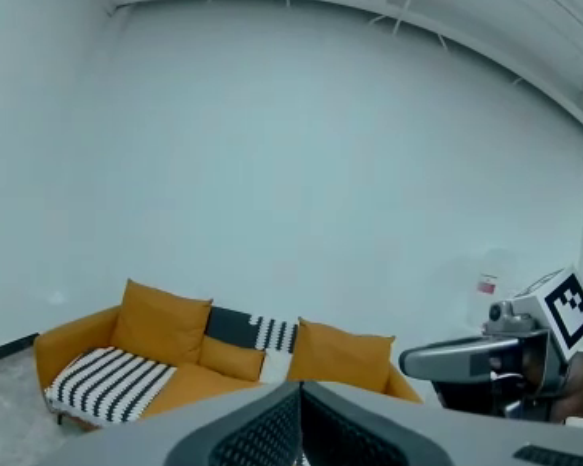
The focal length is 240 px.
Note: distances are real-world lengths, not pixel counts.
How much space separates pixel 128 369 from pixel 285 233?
105.1 centimetres

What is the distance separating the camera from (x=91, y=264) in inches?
51.57

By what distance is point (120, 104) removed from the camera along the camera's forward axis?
137.2 cm

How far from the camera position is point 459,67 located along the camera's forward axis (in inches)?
53.53

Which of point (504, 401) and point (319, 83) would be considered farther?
point (319, 83)

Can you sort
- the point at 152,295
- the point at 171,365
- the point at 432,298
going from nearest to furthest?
the point at 171,365, the point at 152,295, the point at 432,298

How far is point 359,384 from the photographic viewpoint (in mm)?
1003

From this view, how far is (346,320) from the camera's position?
4.207 feet

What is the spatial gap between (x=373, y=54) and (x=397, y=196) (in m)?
0.97

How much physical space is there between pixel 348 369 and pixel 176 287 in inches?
41.34

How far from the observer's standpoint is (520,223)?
4.207ft

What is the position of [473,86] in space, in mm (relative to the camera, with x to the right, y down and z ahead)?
(1274, -1079, 1349)

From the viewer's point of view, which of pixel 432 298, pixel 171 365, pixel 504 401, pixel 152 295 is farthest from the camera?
pixel 432 298

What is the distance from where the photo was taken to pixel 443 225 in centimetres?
130.1

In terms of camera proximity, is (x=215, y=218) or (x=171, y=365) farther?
(x=215, y=218)

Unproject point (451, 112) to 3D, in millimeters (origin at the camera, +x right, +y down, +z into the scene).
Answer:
(1034, -819, 1340)

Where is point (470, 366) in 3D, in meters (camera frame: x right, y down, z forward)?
(0.148, 0.107, 0.151)

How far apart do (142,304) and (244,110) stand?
1227 mm

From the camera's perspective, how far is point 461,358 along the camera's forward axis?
0.16 meters

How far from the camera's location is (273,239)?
1.32 meters

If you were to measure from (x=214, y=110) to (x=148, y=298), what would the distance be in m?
1.14

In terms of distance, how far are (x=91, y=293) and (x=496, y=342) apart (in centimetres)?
191.0

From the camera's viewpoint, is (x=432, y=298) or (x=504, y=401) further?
(x=432, y=298)
